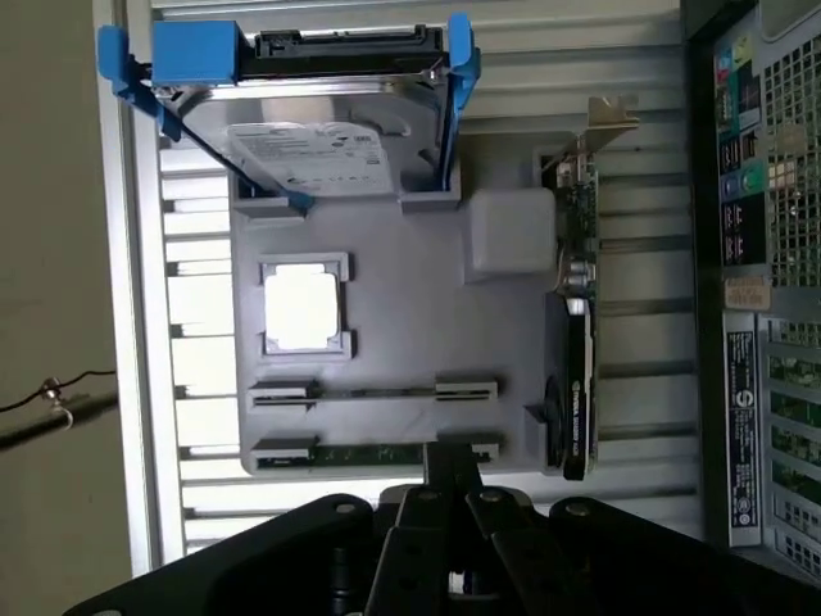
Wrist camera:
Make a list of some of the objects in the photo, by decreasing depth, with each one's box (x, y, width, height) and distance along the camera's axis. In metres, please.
- hard drive: [100, 15, 380, 194], 0.183 m
- blue drive bracket: [97, 22, 217, 191], 0.155 m
- blue drive bracket: [443, 13, 38, 177], 0.149 m

